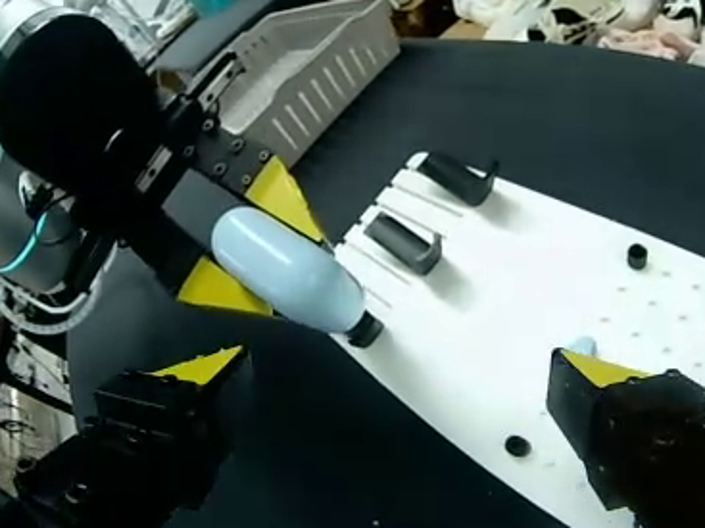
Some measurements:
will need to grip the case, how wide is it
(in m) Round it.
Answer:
Roughly 0.02 m.
